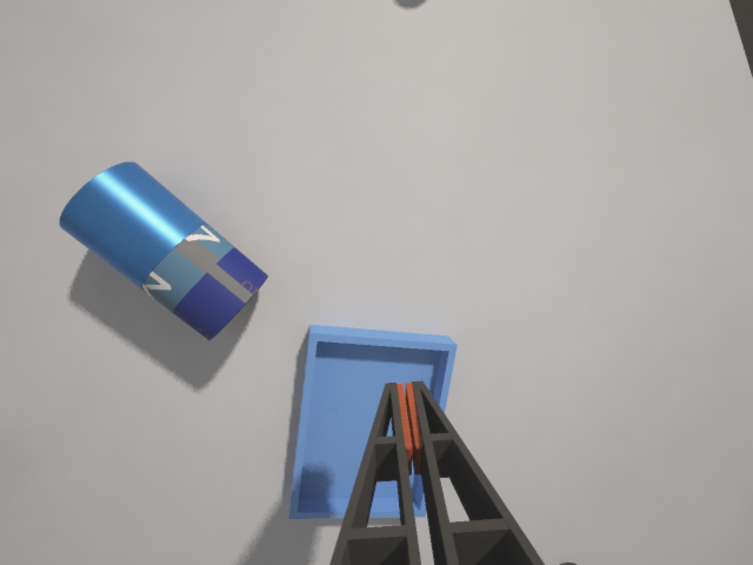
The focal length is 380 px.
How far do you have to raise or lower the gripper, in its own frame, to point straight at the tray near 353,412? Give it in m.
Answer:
0.050m down
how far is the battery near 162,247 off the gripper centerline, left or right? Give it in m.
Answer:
0.078m to the left
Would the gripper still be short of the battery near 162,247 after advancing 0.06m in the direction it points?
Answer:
no
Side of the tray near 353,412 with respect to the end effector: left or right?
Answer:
left
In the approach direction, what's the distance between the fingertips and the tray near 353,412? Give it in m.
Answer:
0.039m
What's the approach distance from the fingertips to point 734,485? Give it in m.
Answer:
0.046m
